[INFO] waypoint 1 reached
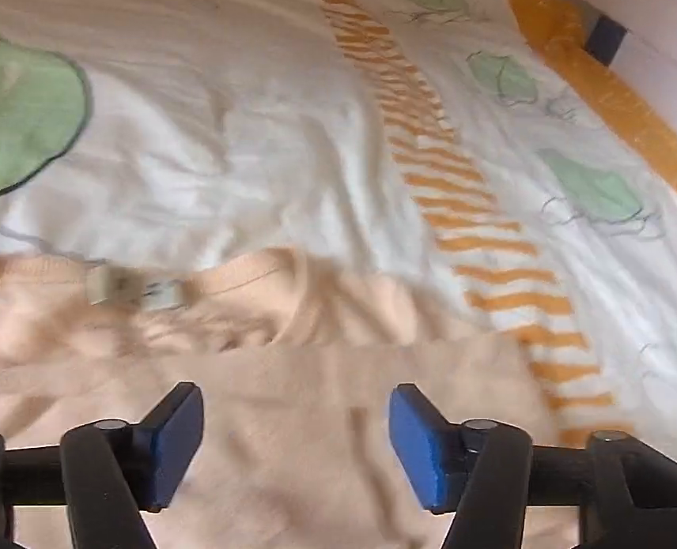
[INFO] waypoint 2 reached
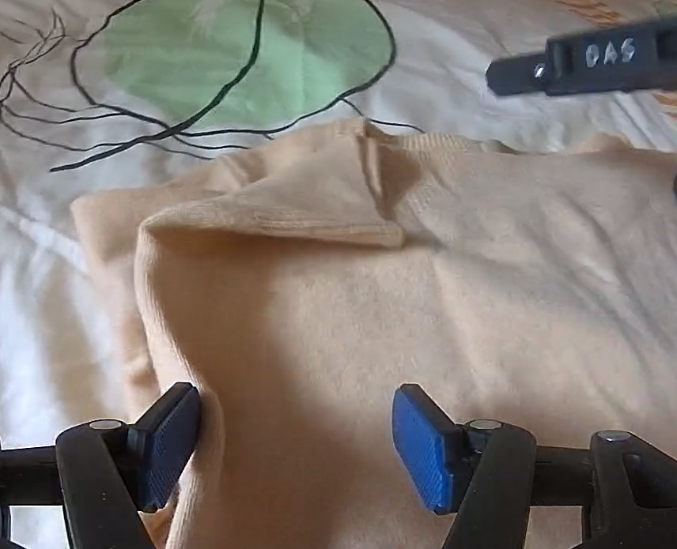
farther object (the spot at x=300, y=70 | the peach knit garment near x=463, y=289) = the spot at x=300, y=70
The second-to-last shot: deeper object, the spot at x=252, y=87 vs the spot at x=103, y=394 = the spot at x=252, y=87
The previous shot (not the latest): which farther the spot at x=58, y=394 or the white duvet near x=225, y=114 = the white duvet near x=225, y=114
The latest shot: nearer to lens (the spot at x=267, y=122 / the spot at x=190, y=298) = the spot at x=190, y=298
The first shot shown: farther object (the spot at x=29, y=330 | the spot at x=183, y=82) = the spot at x=183, y=82
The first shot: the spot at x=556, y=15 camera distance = 40 inches
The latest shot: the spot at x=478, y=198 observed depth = 10 inches
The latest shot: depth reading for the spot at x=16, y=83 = 13 inches
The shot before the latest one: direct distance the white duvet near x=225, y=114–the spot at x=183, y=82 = 2 inches
